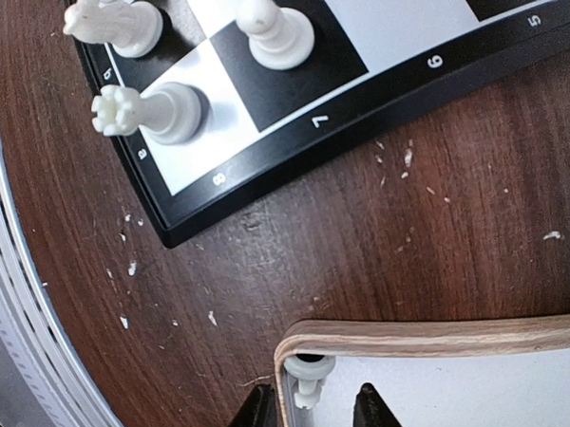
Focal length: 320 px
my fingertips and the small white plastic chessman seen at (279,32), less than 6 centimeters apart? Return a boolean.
False
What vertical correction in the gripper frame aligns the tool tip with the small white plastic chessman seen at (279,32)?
Up 10.0 centimeters
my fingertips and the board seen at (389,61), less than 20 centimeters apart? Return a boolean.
True
